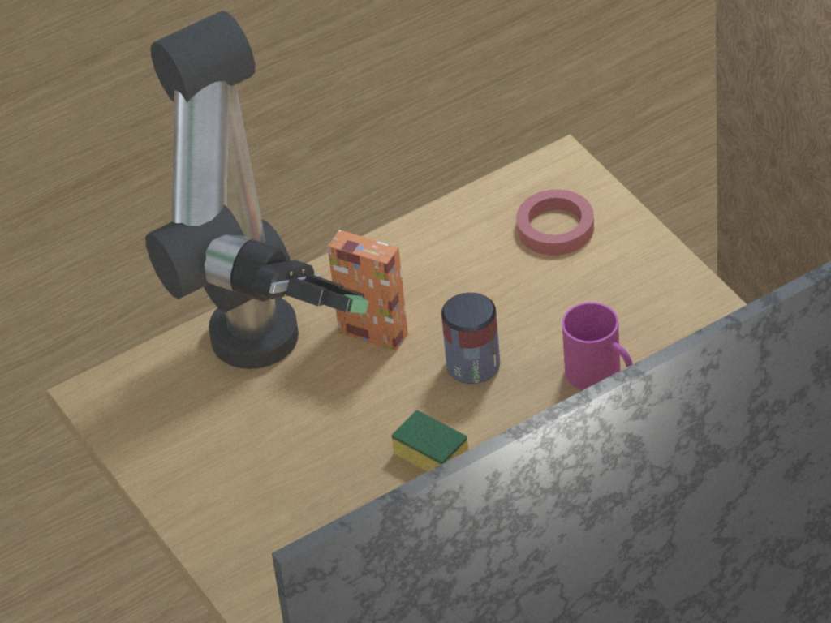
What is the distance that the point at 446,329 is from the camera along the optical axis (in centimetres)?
421.5

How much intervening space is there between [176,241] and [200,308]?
177.1cm

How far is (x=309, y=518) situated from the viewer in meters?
4.125

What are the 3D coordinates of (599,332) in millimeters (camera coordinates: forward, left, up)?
(4267, -250, -29)

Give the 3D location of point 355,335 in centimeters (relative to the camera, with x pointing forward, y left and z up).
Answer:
(434.5, 8.2, -3.3)

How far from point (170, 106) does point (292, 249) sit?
0.487 meters

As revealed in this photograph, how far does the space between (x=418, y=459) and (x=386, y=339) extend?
0.746 feet

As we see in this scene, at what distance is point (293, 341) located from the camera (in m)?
4.332

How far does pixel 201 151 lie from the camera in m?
3.987

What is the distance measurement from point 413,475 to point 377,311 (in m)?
0.254

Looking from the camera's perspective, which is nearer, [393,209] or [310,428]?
[310,428]

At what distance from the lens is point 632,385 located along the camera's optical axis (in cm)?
379.2

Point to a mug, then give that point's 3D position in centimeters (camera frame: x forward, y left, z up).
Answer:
[592,345], at (418.2, -23.5, -4.5)

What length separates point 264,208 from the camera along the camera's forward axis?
5.912 meters

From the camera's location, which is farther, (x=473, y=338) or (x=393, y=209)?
(x=393, y=209)

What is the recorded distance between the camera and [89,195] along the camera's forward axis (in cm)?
597.1

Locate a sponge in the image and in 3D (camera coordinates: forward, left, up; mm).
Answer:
(428, 441), at (4154, -17, -172)

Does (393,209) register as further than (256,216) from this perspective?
Yes

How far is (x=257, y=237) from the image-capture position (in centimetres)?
420.2
